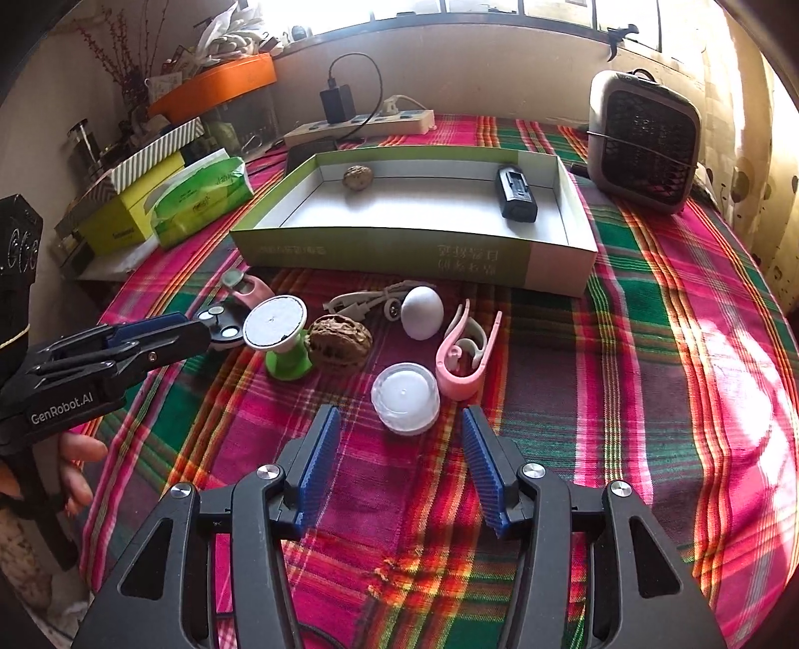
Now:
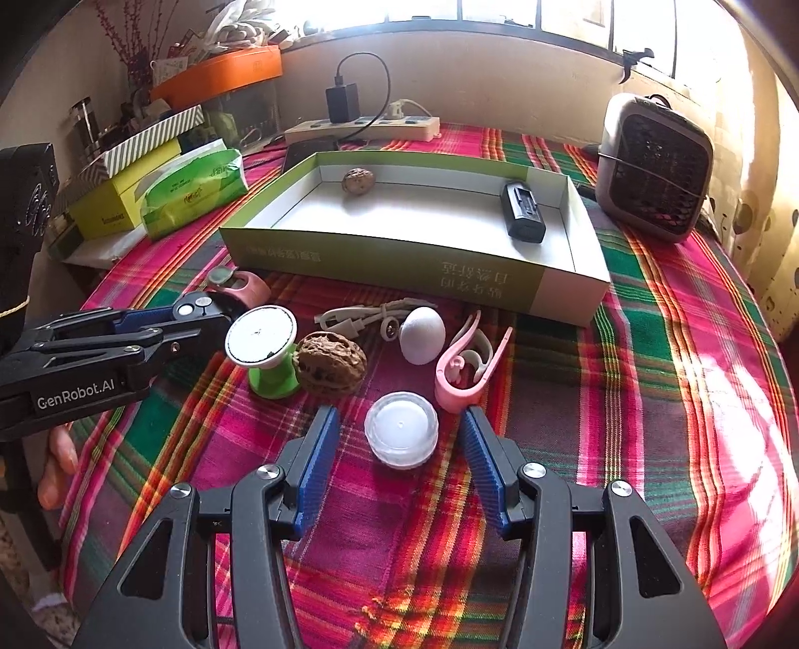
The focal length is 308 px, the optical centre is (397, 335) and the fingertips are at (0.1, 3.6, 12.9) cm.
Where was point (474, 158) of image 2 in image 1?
[467, 146]
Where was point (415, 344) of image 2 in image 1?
[416, 321]
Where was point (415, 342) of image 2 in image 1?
[415, 319]
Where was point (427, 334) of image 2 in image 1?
[427, 312]
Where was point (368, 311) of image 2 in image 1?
[372, 294]
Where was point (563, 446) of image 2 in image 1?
[561, 409]
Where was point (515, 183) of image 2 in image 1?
[507, 167]
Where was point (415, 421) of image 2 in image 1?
[418, 390]
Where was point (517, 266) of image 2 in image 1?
[509, 243]
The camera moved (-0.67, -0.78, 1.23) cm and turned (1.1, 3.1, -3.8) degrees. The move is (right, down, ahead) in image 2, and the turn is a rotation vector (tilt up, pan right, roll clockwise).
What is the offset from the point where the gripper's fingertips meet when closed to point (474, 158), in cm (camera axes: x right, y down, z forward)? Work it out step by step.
Match in image 1: (467, 146)
Lens distortion: too large to triangulate
Estimated depth ≈ 22.8 cm
Right of the camera ≈ 6.6 cm
Down from the camera ≈ -15.2 cm
From the fingertips = (right, down, depth) − fingertips = (6.6, -15.2, 22.8) − (0.1, 3.6, 12.9) = (6.5, -18.8, 9.9) cm
Between the fingers? no
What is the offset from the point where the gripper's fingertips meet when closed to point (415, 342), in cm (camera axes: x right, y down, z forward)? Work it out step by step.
Match in image 1: (415, 319)
Lens distortion: small
Corrected for the turn = (415, 319) rotated by (-1.1, -3.1, 3.8) degrees = (399, 326)
Disparity in x = 399 − 415 = -16 px
Pixels from centre = 399 − 397 = 2 px
Depth = (focal length × move right − pixels from centre × move ahead) / disparity = (308 × (-0.67) − 2 × 1.23) / (-16) = (-206.36 − 2.46) / (-16) = -208.82 / (-16) = 13.1 cm
Right of the camera = (x − centre x) × depth / focal length = (415 − 397) × 13.1 / 308 = 0.8 cm
Down from the camera = (y − centre y) × depth / focal length = (342 − 335) × 13.1 / 308 = 0.3 cm
From the fingertips = (right, down, depth) − fingertips = (0.8, 0.3, 13.1) − (0.1, 3.6, 12.9) = (0.7, -3.3, 0.2) cm
Between the fingers? no
